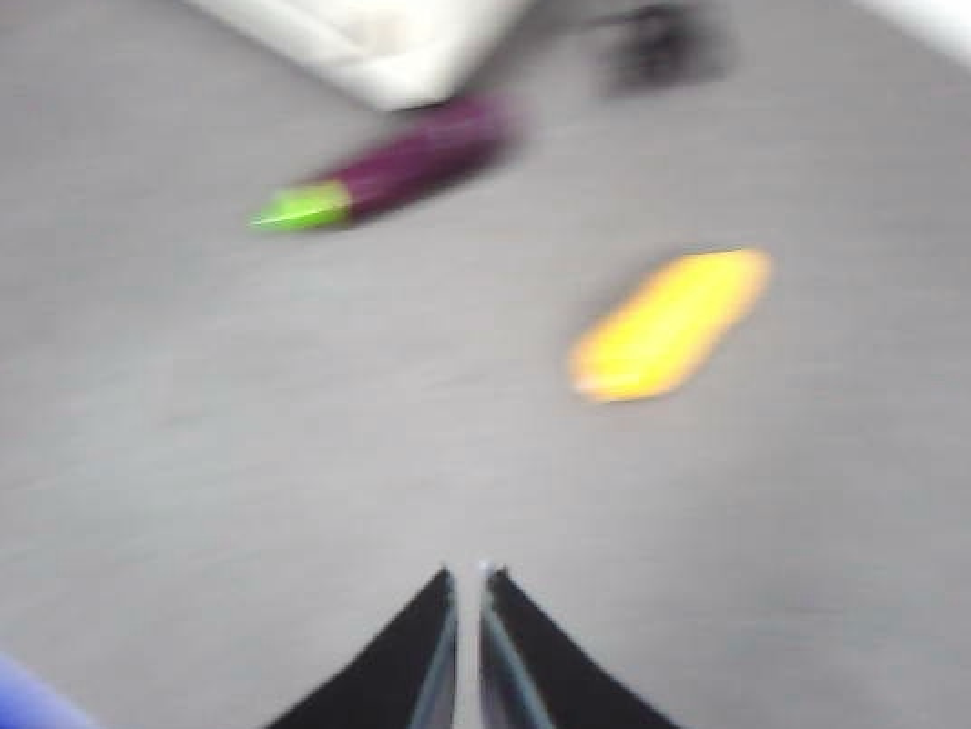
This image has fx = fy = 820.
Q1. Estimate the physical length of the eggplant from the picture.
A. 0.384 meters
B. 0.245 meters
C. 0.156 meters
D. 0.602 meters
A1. C.

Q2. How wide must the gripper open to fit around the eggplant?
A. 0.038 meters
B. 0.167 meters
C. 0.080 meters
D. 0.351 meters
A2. A.

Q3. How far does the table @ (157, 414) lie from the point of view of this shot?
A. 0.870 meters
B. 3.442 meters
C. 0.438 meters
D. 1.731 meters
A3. C.

